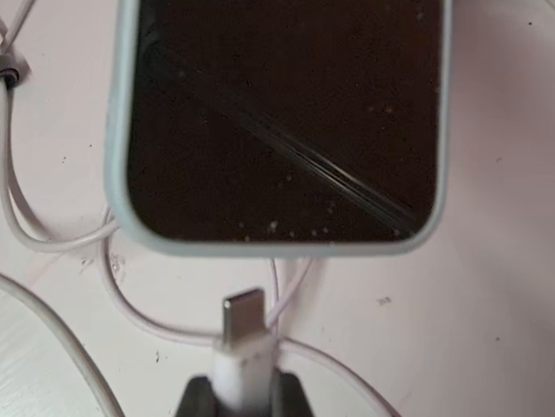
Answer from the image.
For point (252, 157) versus point (24, 66), closer to the camera is point (252, 157).
The 3D distance between point (131, 212) and point (278, 399) comes to 36 millimeters.
Taking depth into account, point (379, 166) and point (346, 184) are 9 millimeters apart.
The image puts point (252, 135) at a depth of 101 millimeters.
